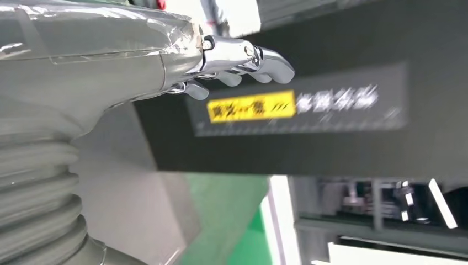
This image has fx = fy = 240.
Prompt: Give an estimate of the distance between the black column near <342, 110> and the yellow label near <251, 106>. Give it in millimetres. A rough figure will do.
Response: 83

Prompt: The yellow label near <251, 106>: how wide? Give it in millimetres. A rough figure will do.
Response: 25

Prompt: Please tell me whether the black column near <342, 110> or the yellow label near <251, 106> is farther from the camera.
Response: yellow label

